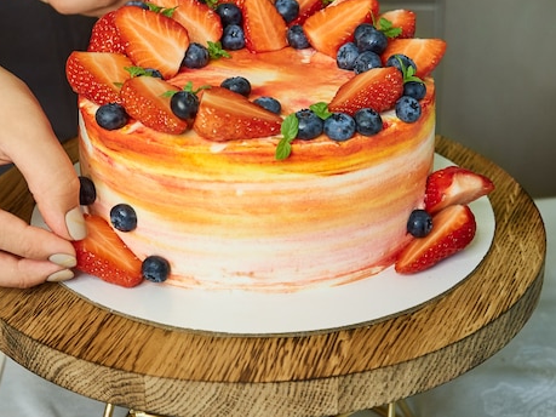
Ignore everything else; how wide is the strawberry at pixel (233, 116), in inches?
0.9 in
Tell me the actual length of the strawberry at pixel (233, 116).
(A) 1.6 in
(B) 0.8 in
A
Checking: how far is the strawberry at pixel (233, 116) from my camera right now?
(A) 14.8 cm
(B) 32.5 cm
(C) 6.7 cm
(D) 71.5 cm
D
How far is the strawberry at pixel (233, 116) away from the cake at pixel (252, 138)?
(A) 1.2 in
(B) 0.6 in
B
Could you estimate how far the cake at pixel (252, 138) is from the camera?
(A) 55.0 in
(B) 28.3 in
B
